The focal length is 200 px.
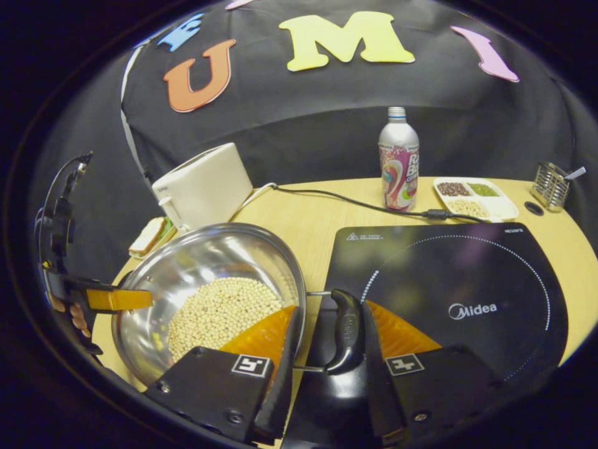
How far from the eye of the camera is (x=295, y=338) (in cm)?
9.9

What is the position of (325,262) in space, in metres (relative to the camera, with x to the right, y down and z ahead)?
(0.035, 0.058, 0.267)

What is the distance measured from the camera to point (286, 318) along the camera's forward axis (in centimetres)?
12.2

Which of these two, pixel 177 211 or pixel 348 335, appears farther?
pixel 177 211

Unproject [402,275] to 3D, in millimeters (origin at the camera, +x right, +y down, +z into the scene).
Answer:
(97, 55, 166)

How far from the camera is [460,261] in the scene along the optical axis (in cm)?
15.2

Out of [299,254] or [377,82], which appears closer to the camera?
[299,254]

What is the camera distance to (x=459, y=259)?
154mm

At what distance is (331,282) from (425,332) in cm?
10.3

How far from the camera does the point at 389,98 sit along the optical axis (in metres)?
0.401

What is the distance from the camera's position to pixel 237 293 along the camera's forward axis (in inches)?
8.98

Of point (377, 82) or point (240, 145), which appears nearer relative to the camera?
point (377, 82)

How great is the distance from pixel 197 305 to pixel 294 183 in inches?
20.03

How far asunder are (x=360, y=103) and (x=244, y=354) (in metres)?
0.603

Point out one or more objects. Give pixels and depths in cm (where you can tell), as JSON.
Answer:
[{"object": "wire holder", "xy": [552, 187]}, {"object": "black cable", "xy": [349, 202]}, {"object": "bottle", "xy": [398, 159], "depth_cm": 26.0}, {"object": "black induction cooktop", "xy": [461, 274], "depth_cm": 13.9}, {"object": "pot", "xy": [200, 261], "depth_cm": 26.4}]

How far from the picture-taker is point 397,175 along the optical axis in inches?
10.92

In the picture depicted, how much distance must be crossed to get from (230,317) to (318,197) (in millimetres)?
322

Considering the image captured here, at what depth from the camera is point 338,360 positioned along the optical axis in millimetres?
95
